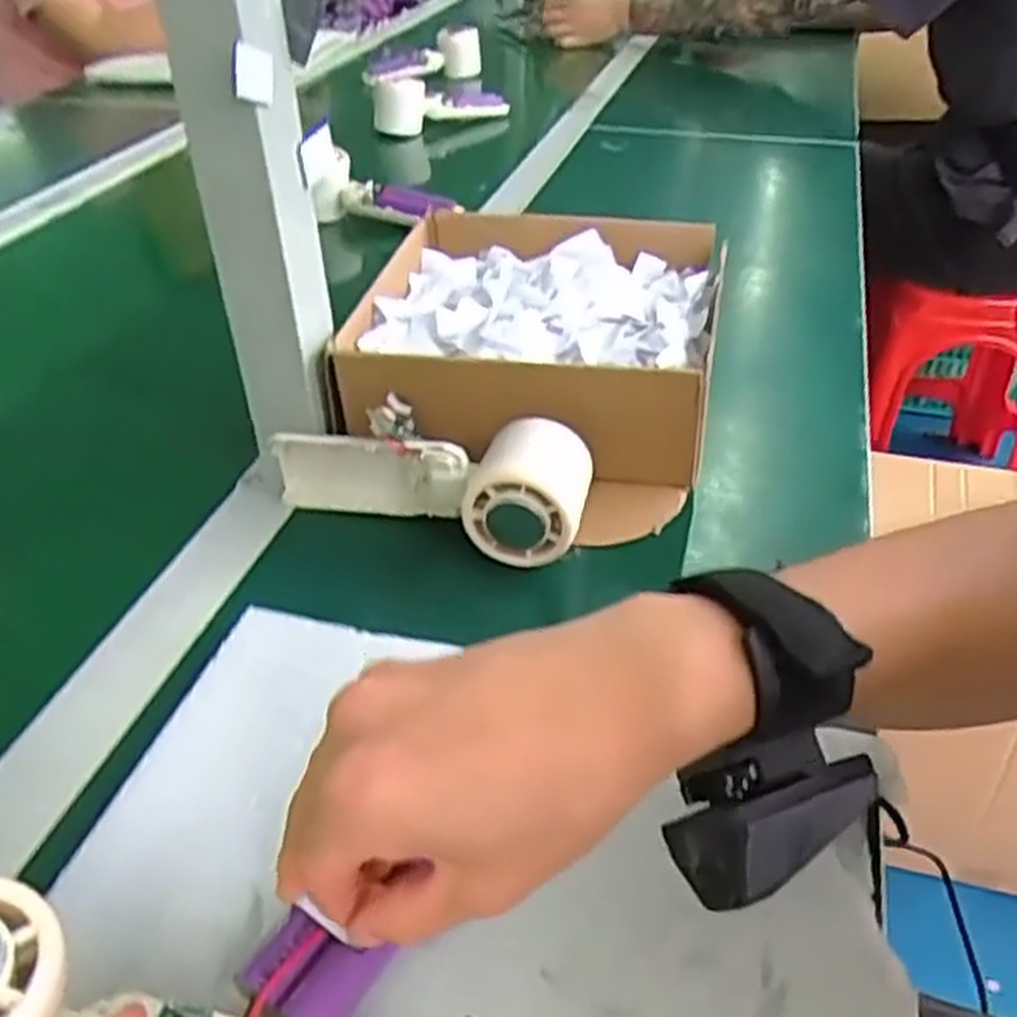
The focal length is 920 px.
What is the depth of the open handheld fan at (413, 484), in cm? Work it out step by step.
Edges: (284, 500), (592, 478)
Actual size ≈ 15.9 cm
Size in the image = √((592 − 284)² + (500 − 478)²) = 309 px
Distance from the camera = focal length × actual size / size in the image = 920 × 15.9 / 309 = 47.3 cm
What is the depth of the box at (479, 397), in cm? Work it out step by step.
Edges: (329, 357), (714, 357)
Actual size ≈ 23.5 cm
Size in the image = 714 − 329 = 385 px
Distance from the camera = focal length × actual size / size in the image = 920 × 23.5 / 385 = 56.2 cm
